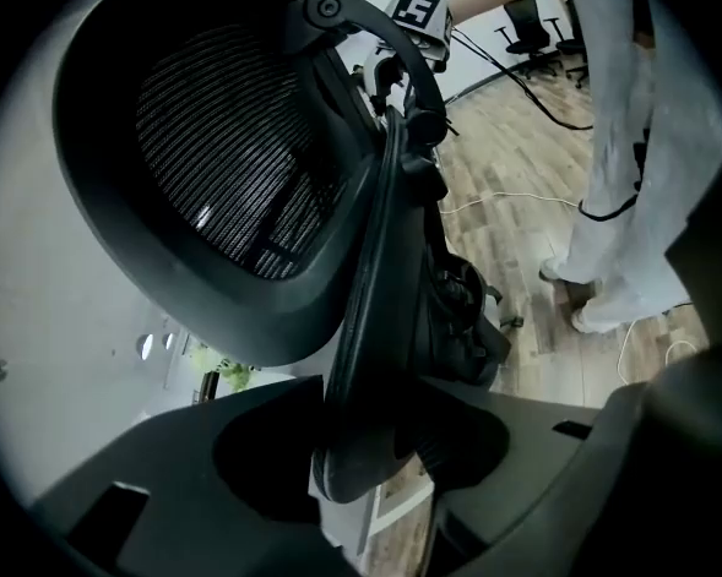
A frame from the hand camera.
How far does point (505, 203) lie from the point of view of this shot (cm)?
96.7 cm
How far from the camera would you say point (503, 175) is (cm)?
102.9 cm
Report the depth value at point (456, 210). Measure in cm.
126.1 cm
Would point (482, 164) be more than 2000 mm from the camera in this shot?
no
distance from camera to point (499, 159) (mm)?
1085 mm
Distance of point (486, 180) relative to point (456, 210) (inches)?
13.7 in
